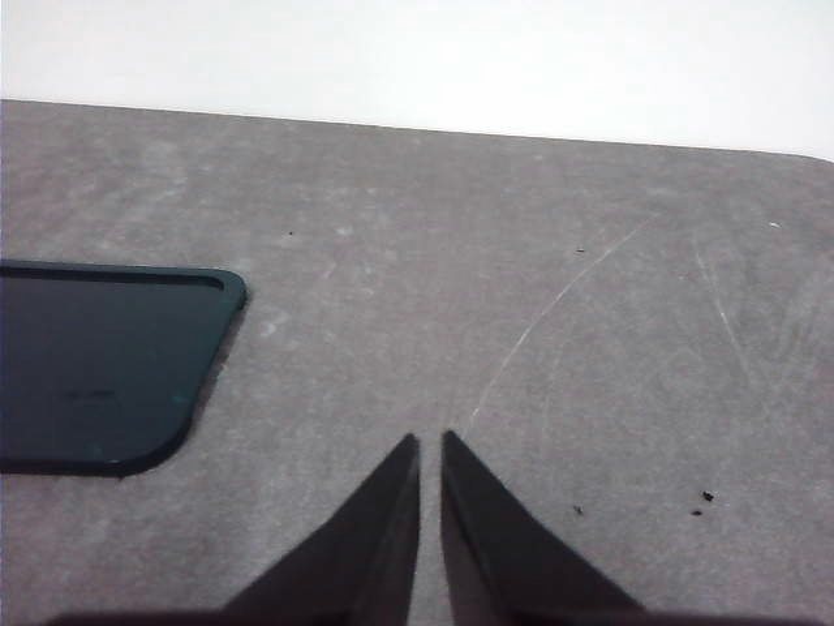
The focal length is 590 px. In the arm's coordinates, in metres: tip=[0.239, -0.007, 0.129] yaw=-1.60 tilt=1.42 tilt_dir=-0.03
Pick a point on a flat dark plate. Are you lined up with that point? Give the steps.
Flat dark plate: at (98, 364)
Spot straight below the gripper: below the picture
Error right in the picture ≈ -0.169 m
Error up in the picture ≈ 0.159 m
Picture right, in the arm's axes = (cos(yaw), sin(yaw)) = (cos(-1.60), sin(-1.60)) = (-0.029, -1.000)
Picture up, in the arm's axes = (-sin(yaw), cos(yaw)) = (1.000, -0.029)
Move = error right · picture right + error up · picture up = -0.169 · (-0.029, -1.000) + 0.159 · (1.000, -0.029) = (0.164, 0.164) m
New position = tip + move = (0.239, -0.007) + (0.164, 0.164) = (0.403, 0.157) m
Distance to move = √(0.164² + 0.164²) = 0.232 m
Lined up (within 0.02 m)? 0.232 ≥ 0.02, so no
